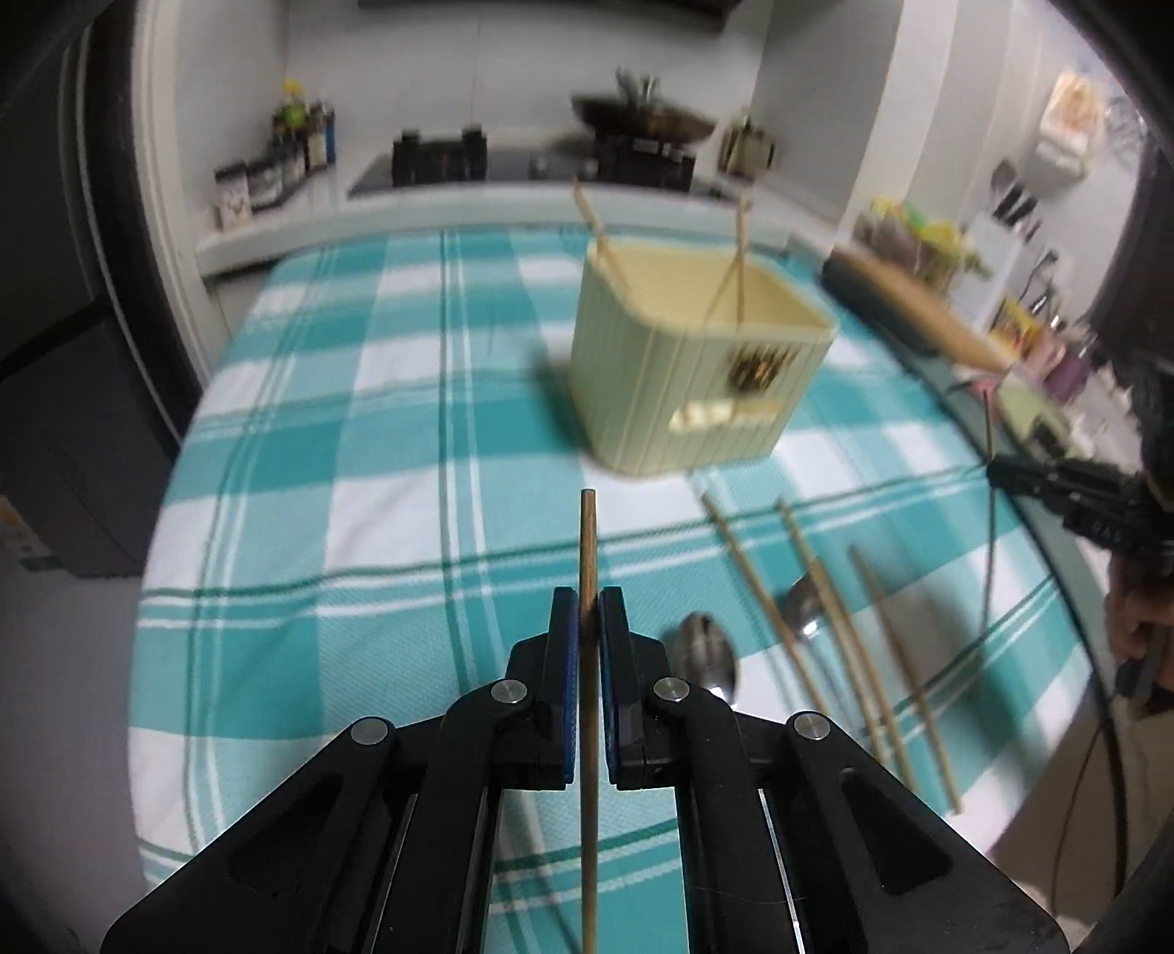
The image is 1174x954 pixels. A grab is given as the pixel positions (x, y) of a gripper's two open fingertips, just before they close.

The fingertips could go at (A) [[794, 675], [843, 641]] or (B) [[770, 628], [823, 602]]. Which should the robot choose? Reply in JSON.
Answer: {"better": "B", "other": "misses"}

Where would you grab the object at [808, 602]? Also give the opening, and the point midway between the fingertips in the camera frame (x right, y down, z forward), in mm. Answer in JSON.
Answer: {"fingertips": [[769, 572], [823, 655]], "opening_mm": 67, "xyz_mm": [136, 82, 258]}

